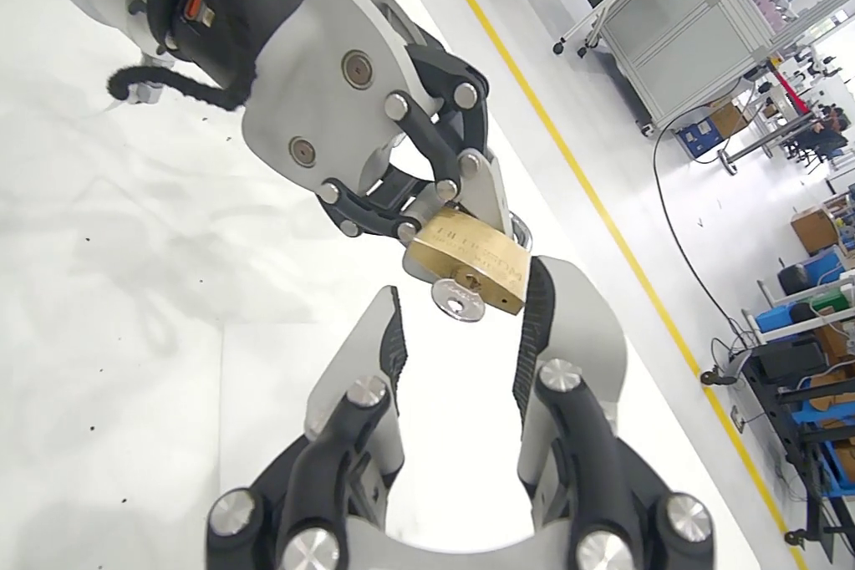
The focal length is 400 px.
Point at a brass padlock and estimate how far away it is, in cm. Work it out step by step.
Pixel: (454, 245)
Opposite edges: (461, 284), (491, 227)
Size in pixels = √((491 − 461)² + (284 − 227)²) = 64 px
True size ≈ 2.8 cm
Depth = focal length × true size ÷ size in pixels = 400 × 2.8 ÷ 64 = 17.5 cm
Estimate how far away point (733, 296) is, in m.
2.70
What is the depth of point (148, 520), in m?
0.21
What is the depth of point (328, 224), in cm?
34.1
